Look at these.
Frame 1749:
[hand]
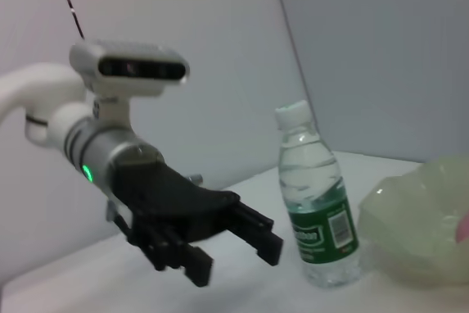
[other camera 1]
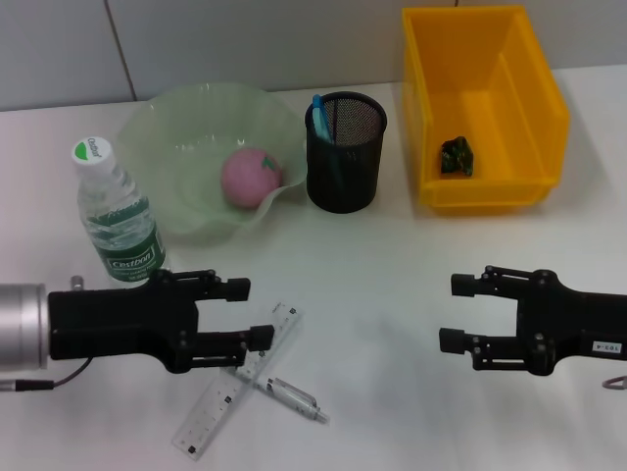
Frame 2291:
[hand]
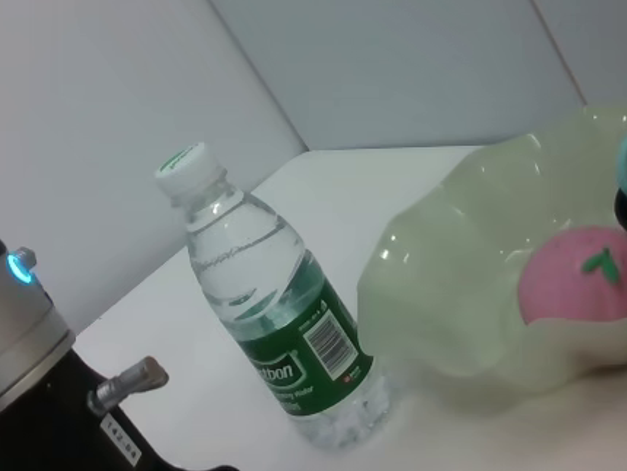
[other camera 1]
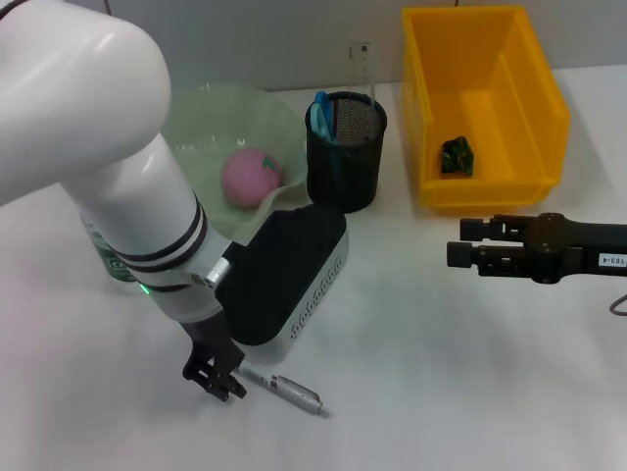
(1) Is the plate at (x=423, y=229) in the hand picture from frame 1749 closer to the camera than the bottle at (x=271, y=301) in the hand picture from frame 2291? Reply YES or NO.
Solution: NO
